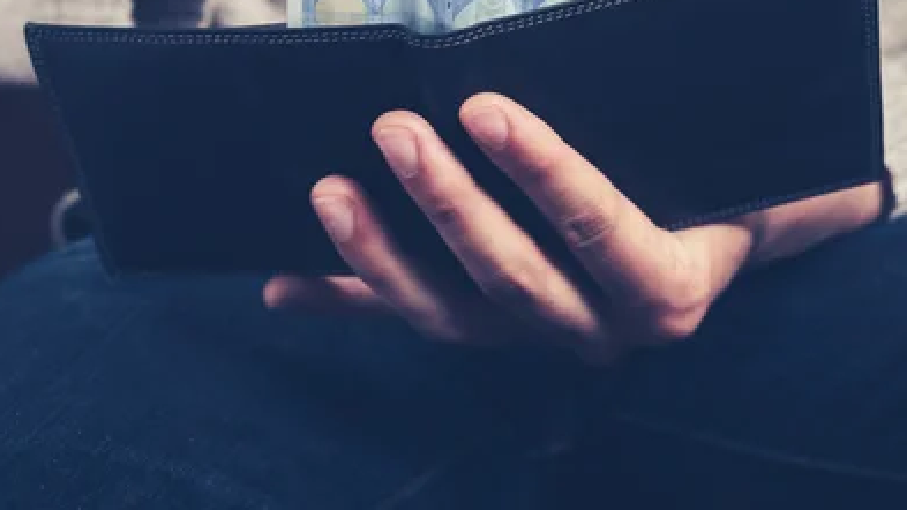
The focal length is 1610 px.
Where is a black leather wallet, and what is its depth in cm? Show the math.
Pixel: (587, 70)
Edge pixels: (75, 153), (878, 63)
Apparent span = sqrt((878 - 75)**2 + (153 - 63)**2) = 808 px
True span ~ 19.5 cm
Distance = focal length * true span / apparent span = 1610 * 19.5 / 808 = 38.9 cm
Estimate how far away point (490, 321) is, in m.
0.42
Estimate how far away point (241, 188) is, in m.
0.40
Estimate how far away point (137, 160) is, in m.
0.41
